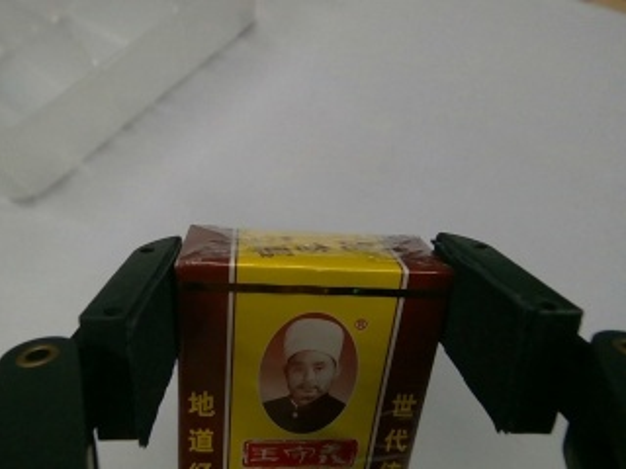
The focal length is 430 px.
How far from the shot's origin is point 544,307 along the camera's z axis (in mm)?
71

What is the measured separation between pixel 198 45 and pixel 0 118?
0.132 m

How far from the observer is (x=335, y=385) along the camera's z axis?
9.1cm

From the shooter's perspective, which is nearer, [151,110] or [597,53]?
[151,110]

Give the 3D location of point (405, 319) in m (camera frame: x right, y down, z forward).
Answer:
(0.018, 0.017, 0.088)

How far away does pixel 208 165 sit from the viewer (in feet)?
0.791

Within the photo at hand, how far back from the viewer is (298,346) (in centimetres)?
8.7

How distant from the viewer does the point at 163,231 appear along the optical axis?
217mm

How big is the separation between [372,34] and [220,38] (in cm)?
11.1

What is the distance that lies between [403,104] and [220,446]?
23.9 centimetres

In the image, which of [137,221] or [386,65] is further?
[386,65]

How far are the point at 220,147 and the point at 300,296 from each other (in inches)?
7.27

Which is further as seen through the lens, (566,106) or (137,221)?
(566,106)

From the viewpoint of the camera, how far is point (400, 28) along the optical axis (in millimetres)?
316

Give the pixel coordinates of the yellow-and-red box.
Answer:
(310, 352)

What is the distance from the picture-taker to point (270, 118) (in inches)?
10.34

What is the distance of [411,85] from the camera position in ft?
0.939

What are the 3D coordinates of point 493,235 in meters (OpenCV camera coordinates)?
(0.094, 0.001, 0.232)
